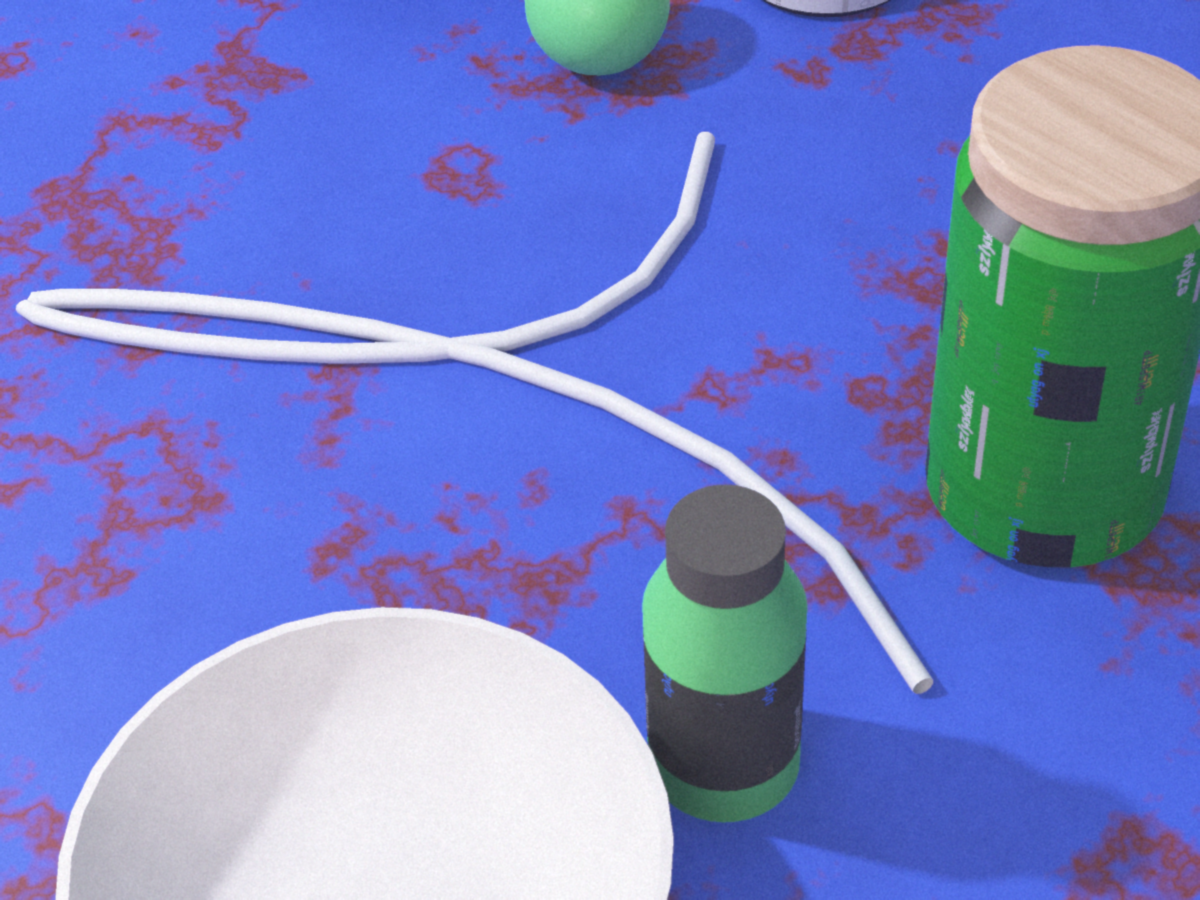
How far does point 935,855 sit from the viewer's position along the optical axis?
616 mm

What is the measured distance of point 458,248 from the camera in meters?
0.789

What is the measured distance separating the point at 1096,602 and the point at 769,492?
0.103 m

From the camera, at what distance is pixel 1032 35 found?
33.78 inches

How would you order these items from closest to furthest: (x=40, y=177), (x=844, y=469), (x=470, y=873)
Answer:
(x=470, y=873)
(x=844, y=469)
(x=40, y=177)

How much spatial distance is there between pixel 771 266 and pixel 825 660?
0.168 metres

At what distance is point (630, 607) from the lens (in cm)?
67.8

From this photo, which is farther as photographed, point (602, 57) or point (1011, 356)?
point (602, 57)

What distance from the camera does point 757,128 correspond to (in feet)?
2.713

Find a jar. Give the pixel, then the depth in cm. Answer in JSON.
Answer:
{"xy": [1069, 307], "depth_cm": 59.9}

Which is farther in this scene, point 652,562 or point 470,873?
point 652,562

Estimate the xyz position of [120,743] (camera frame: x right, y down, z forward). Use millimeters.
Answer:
(-125, 76, 595)

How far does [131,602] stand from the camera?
0.686 meters

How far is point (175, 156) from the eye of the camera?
828 mm

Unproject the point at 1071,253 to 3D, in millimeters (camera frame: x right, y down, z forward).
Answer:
(122, -51, 589)

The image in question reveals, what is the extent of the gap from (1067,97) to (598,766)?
0.709ft

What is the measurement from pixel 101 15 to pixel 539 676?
399 millimetres

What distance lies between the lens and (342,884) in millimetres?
612
